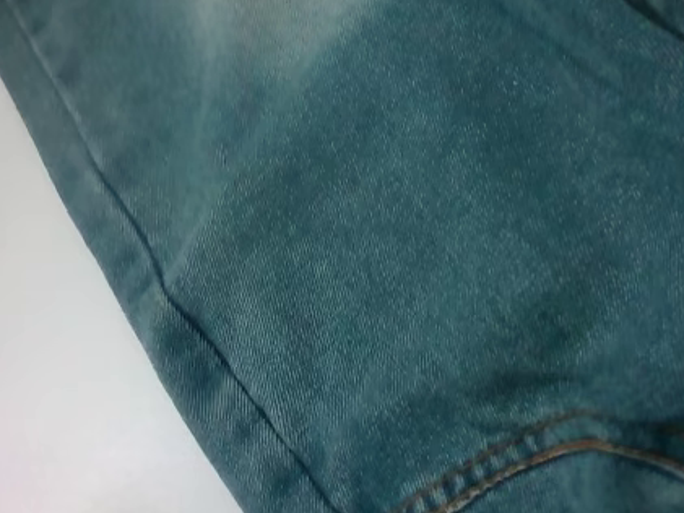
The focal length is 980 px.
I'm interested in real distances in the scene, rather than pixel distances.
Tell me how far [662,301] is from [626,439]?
3.5cm

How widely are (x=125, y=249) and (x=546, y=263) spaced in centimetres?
14.7

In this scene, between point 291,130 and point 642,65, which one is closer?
point 642,65

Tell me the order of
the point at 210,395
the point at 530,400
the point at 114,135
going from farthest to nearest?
the point at 114,135
the point at 210,395
the point at 530,400

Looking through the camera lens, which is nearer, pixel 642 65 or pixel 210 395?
pixel 642 65

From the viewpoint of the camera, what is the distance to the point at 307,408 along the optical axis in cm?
28.0

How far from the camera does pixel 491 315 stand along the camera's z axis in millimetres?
258

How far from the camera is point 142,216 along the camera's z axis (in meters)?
0.333

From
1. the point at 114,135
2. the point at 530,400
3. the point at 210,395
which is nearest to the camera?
the point at 530,400

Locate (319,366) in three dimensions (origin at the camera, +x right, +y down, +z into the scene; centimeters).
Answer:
(-0.7, 3.2, 28.2)

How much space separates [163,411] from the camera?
307 mm

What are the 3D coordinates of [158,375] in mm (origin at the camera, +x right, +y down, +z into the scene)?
(-57, 37, 311)

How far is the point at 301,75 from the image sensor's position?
1.033ft

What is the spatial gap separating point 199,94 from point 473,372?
142 millimetres

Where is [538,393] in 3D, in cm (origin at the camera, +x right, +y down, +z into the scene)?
(5.0, 3.5, 24.6)

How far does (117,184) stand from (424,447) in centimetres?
15.0

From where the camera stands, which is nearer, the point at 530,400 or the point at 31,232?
the point at 530,400

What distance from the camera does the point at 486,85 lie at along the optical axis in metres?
0.279

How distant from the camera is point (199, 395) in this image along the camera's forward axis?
0.302 meters

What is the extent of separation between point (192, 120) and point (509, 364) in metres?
0.144

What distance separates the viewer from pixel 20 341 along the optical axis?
347 mm

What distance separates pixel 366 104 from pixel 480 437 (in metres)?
0.108

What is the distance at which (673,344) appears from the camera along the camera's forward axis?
0.231 m
